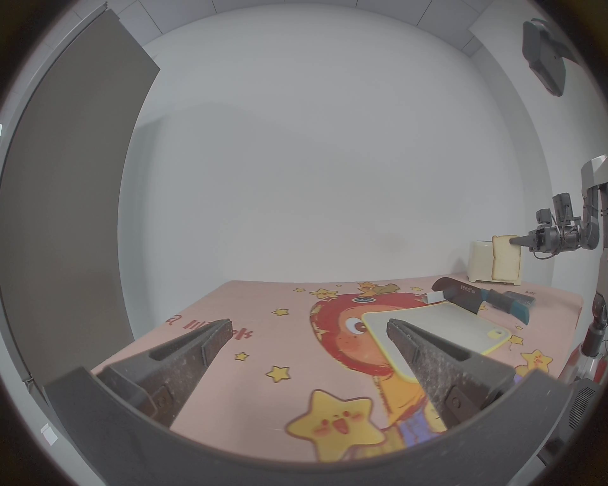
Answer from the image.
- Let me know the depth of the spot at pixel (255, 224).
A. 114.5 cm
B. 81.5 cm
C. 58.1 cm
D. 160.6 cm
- C
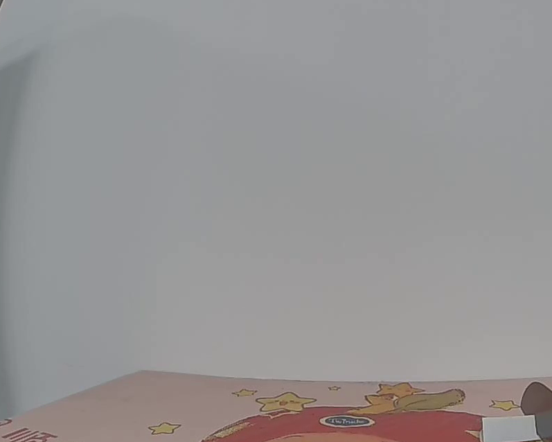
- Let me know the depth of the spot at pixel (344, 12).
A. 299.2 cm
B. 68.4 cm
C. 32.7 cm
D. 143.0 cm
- B
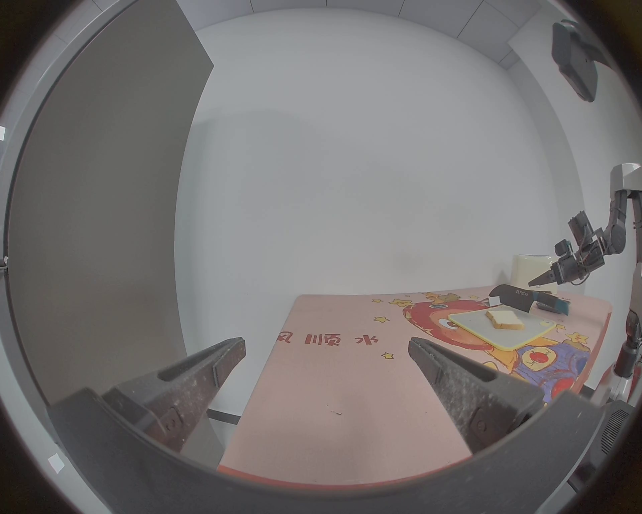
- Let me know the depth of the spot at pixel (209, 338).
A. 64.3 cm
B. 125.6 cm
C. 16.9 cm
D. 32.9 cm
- A
